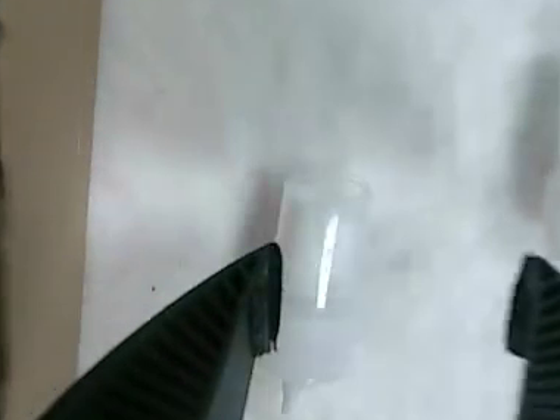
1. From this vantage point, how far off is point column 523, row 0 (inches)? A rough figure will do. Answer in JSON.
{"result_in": 5}
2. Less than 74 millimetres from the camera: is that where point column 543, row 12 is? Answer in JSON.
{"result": false}
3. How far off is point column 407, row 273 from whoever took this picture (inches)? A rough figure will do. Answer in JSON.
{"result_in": 6}
